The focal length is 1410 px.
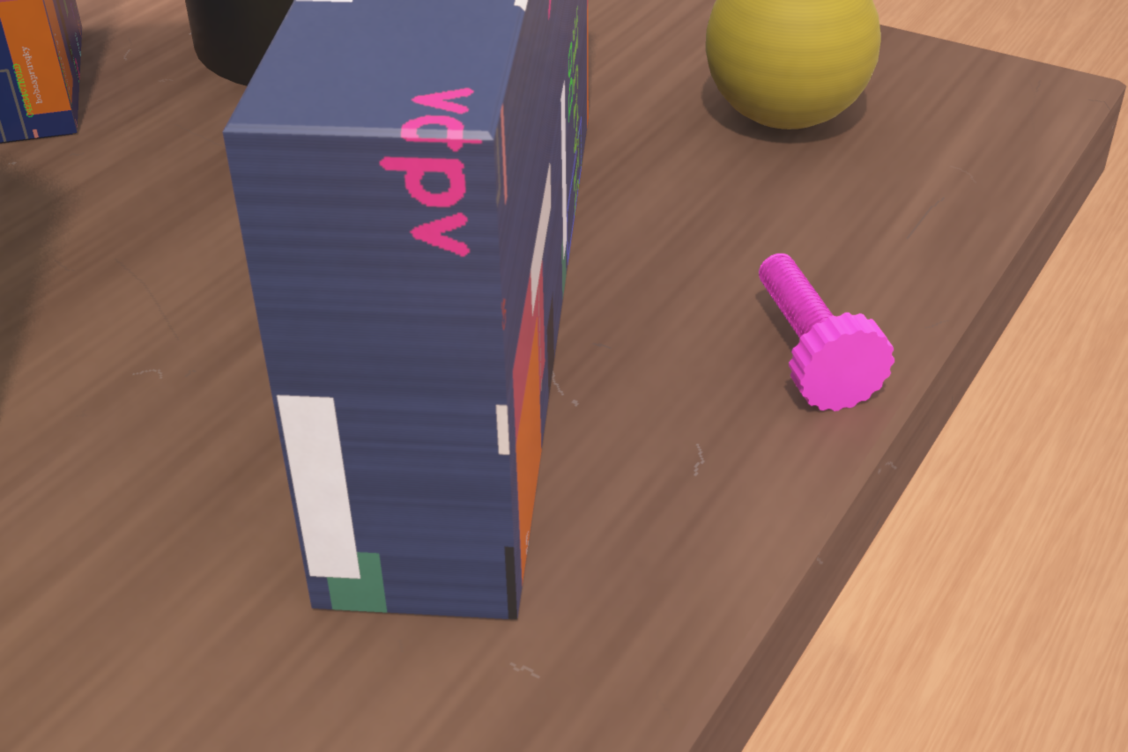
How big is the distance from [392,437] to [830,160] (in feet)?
0.58

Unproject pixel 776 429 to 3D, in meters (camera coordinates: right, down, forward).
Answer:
(0.041, 0.010, 0.268)

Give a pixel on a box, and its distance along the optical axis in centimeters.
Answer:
[412,283], 19.0 centimeters

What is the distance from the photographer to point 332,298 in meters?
0.19

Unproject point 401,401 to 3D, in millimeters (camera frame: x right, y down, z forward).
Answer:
(-23, 4, 203)

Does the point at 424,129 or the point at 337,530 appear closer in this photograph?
the point at 424,129

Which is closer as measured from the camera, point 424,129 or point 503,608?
point 424,129

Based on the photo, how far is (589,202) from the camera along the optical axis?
0.33 metres

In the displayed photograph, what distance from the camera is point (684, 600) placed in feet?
0.77

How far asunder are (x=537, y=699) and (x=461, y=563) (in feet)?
0.08

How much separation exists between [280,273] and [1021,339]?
4.359 ft

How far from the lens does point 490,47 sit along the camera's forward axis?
0.19 m

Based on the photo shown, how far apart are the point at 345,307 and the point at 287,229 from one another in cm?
1.4

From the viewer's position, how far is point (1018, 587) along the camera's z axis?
116.2 cm

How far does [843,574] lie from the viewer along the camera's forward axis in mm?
270

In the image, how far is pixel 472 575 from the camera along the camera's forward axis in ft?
0.74

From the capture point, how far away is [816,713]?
41.96 inches

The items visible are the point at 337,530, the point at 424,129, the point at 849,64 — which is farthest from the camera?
the point at 849,64
